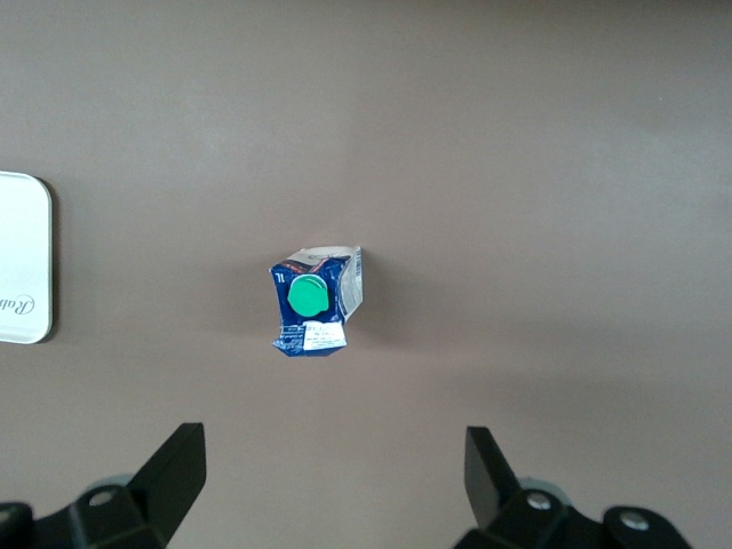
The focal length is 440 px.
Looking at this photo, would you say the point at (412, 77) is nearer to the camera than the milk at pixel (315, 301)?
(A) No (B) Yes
A
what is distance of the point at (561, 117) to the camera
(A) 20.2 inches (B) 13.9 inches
A
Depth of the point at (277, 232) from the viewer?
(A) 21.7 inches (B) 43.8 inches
A
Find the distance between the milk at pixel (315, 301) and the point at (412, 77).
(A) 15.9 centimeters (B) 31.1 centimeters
B
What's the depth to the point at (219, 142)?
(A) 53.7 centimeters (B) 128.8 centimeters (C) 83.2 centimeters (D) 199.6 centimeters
A
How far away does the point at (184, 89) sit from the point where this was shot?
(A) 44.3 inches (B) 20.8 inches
B
